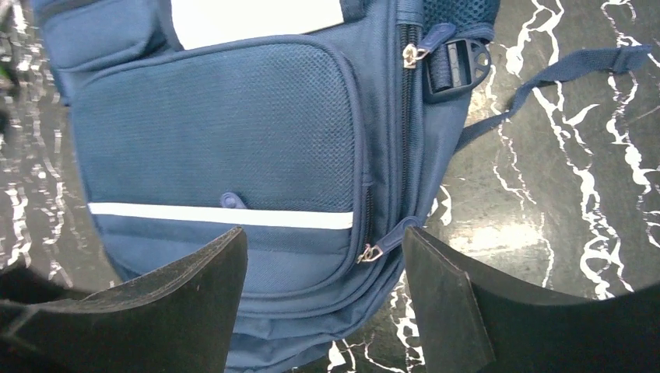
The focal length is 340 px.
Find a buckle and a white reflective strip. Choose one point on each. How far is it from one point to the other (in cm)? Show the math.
Buckle: at (468, 54), depth ≈ 19.1 cm
White reflective strip: at (287, 219), depth ≈ 20.1 cm
Gap in the image plane ≈ 14.1 cm
Depth gap = 20.1 - 19.1 = 1.0 cm
Total distance = √(gap in the image plane² + depth gap²) = √(14.1² + 1.0²) = 14.1 cm
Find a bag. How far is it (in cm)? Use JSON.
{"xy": [287, 136], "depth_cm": 19.2}
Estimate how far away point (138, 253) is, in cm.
26.5
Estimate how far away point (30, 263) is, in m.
0.42
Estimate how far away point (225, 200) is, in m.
0.21
